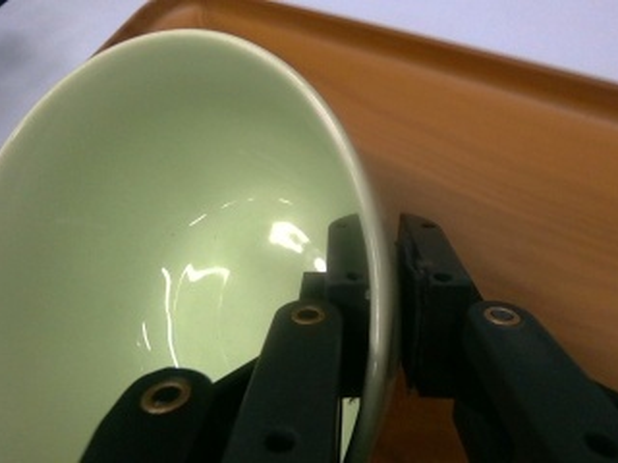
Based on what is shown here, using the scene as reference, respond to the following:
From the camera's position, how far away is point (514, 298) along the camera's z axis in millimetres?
130

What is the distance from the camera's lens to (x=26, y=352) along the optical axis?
16.2 centimetres

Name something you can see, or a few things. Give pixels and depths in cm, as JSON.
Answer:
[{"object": "green bowl", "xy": [124, 240], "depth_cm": 18.2}, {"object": "tray", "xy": [557, 174], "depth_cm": 14.2}]

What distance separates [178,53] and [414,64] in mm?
107

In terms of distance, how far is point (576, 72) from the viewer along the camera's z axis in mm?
159

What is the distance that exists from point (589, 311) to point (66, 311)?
19.0 cm

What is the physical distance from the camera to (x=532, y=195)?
14.2 cm

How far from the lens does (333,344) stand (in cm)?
6.5

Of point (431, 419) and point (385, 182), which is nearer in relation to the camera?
point (431, 419)

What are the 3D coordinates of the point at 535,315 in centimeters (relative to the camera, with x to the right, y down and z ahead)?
(7.1, 2.6, 12.6)

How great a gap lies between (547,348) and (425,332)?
0.067 feet

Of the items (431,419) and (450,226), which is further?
(450,226)

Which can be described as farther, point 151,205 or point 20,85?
point 20,85

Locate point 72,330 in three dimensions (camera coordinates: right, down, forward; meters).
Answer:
(-0.094, 0.040, 0.174)

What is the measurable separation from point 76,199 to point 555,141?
0.185m

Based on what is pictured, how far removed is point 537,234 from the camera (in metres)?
0.136

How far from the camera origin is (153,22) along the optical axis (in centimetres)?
26.9

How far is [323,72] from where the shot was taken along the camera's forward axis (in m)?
0.205
